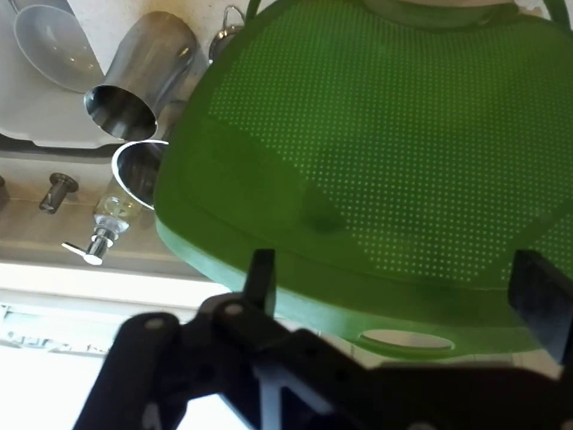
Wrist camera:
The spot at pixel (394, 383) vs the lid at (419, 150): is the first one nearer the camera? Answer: yes
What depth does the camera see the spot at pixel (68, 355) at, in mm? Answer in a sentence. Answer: The spot at pixel (68, 355) appears at a camera distance of 850 millimetres.
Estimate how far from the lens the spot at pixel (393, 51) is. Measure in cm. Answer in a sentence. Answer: The camera sees the spot at pixel (393, 51) at a depth of 24.8 centimetres.
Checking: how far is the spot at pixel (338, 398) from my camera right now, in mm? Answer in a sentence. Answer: Along the camera's viewing axis, the spot at pixel (338, 398) is 77 millimetres out.
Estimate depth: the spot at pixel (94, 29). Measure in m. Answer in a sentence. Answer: The spot at pixel (94, 29) sits 0.597 metres from the camera.
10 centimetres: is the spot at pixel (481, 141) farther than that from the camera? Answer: yes
